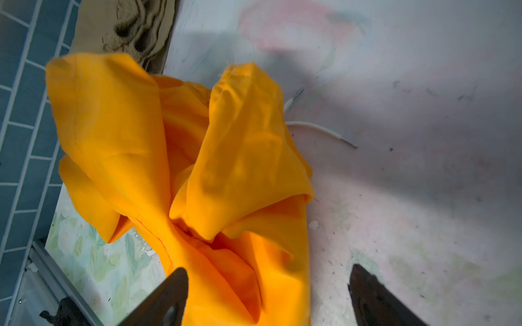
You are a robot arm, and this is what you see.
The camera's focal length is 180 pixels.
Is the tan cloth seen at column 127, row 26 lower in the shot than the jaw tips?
Nope.
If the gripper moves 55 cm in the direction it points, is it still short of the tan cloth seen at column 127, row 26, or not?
Nope.
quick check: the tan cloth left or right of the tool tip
Pretty sure it's left.
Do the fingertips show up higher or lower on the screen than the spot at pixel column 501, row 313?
The fingertips are higher in the image.
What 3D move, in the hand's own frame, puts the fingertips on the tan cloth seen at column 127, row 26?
Move the gripper 22.9 cm to the left, 14.9 cm up and 32.0 cm forward.
